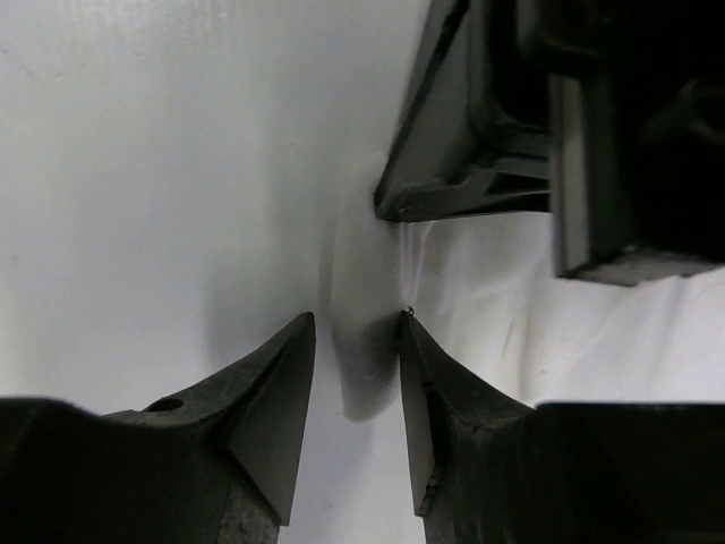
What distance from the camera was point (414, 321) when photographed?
13.7cm

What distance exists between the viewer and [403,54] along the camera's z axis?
0.13 metres

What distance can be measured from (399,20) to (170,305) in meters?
0.11

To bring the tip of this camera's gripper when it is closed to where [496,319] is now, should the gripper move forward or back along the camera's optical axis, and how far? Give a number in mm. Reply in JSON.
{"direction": "forward", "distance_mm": 26}

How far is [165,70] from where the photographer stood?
0.12 m

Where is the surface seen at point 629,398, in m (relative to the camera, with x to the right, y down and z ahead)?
(0.125, 0.063, 0.215)

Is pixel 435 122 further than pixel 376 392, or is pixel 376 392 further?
pixel 376 392

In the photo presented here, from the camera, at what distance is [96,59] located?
112 millimetres

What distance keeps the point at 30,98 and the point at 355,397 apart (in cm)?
13.2

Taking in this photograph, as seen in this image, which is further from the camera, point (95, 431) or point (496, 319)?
point (496, 319)

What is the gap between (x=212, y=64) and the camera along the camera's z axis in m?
0.12

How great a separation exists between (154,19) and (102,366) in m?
0.10

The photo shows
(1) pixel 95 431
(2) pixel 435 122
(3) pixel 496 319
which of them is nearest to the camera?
(1) pixel 95 431

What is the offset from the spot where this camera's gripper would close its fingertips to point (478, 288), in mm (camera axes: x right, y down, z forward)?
(45, -11, 18)

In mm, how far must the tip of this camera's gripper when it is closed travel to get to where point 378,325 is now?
8

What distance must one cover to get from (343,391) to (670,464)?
14.1 centimetres

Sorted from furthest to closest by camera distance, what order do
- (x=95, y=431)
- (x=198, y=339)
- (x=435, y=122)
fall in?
(x=198, y=339) > (x=435, y=122) > (x=95, y=431)

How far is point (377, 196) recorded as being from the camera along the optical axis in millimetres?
135

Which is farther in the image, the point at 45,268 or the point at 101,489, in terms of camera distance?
the point at 45,268

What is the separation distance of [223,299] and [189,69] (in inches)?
2.66

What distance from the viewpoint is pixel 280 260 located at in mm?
143

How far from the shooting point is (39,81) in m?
0.11

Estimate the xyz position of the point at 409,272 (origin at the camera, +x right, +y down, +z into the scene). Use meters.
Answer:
(0.013, 0.001, 0.153)

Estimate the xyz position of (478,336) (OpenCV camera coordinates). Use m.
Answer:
(0.042, 0.026, 0.176)

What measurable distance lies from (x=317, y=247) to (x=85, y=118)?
7.2 centimetres

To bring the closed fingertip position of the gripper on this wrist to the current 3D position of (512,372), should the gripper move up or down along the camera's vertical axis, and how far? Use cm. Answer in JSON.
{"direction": "down", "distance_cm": 2.5}

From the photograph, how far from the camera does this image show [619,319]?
19.4 cm
